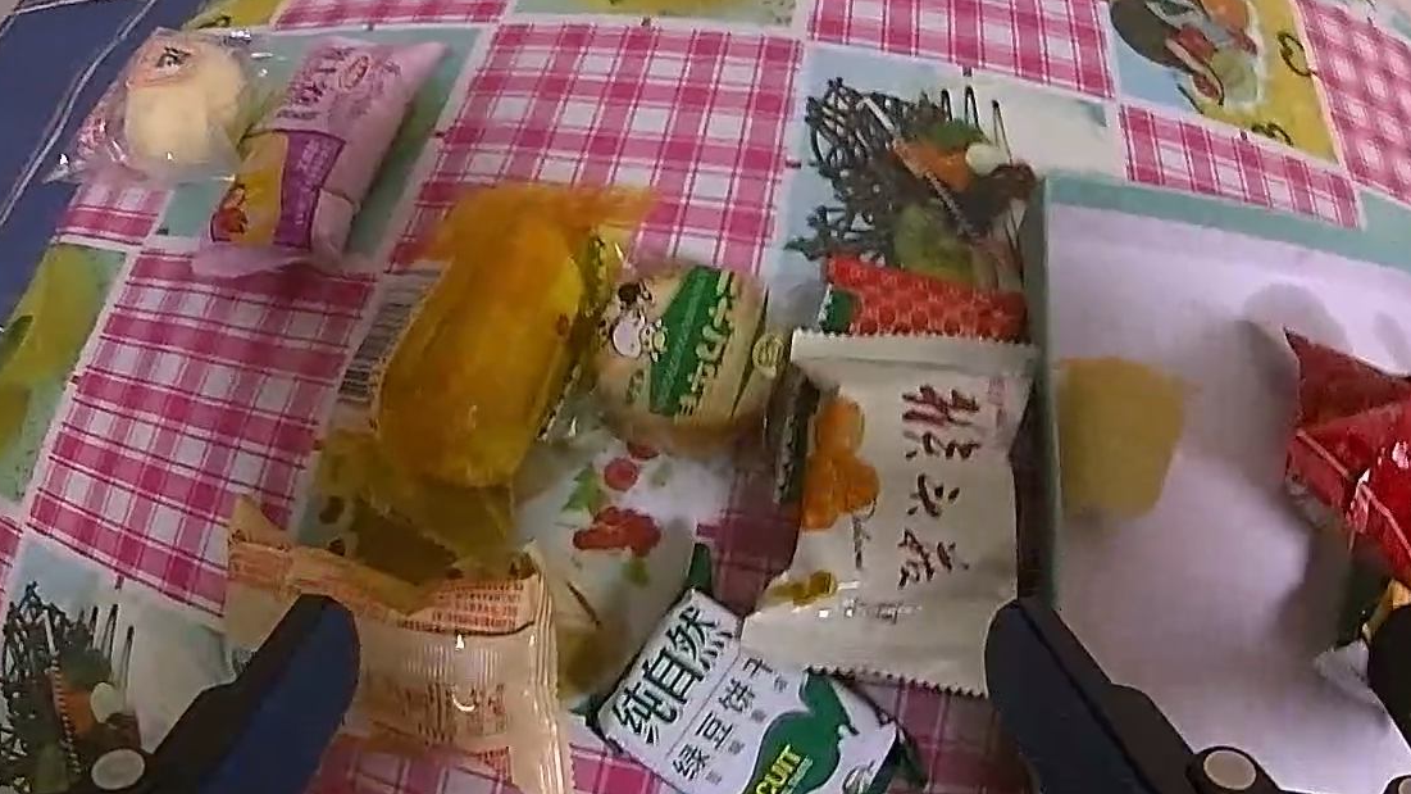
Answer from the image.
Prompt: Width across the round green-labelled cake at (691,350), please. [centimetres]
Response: 4.7 centimetres

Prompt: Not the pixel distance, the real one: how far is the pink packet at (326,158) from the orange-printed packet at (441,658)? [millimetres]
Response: 165 millimetres

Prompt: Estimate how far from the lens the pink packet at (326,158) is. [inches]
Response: 9.2 inches

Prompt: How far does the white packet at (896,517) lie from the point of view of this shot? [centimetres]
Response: 17.3 centimetres

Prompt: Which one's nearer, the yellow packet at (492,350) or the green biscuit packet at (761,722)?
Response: The green biscuit packet

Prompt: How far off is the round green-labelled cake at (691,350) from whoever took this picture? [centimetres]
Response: 20.8 centimetres

